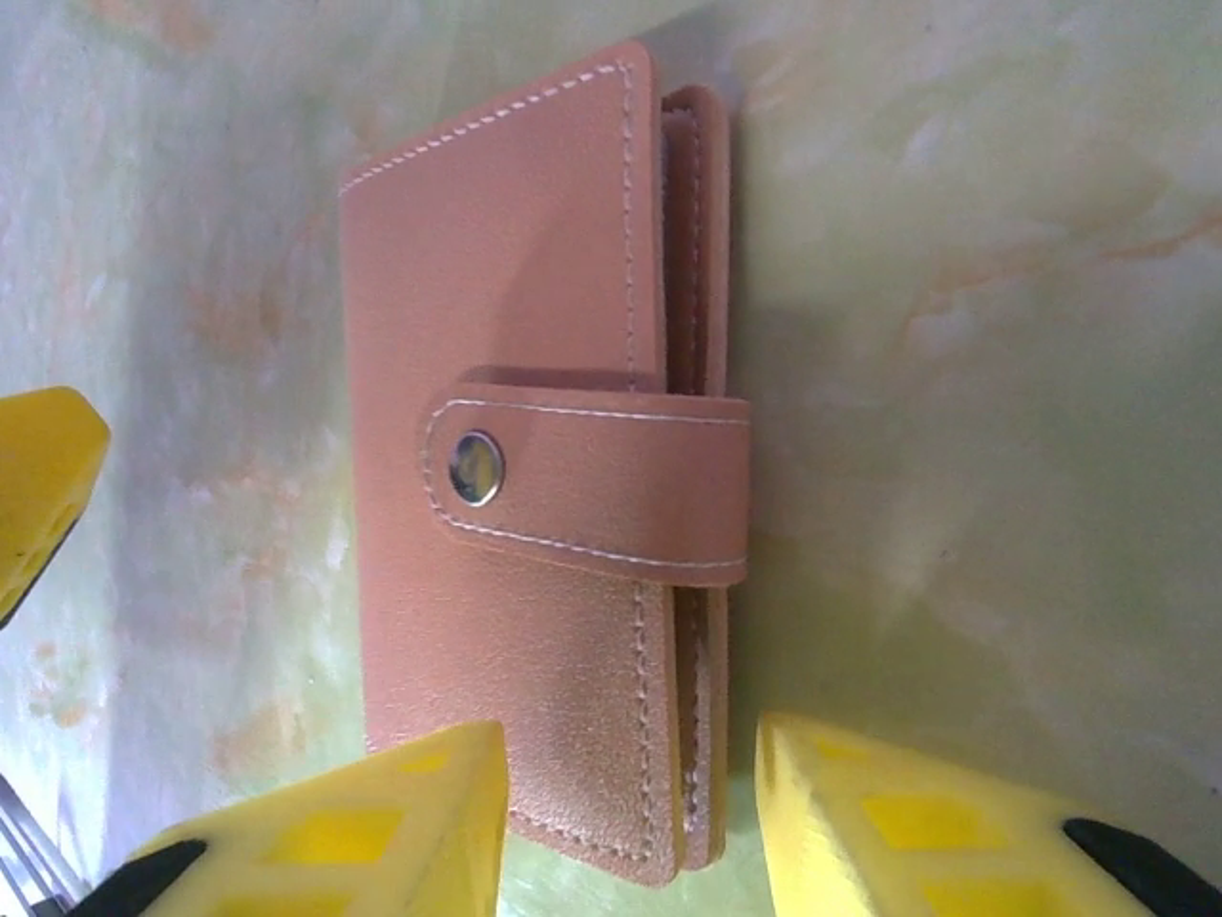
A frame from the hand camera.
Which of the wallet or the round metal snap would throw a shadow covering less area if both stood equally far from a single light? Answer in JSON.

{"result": "the round metal snap"}

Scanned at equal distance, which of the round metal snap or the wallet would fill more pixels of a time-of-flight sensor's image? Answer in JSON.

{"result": "the wallet"}

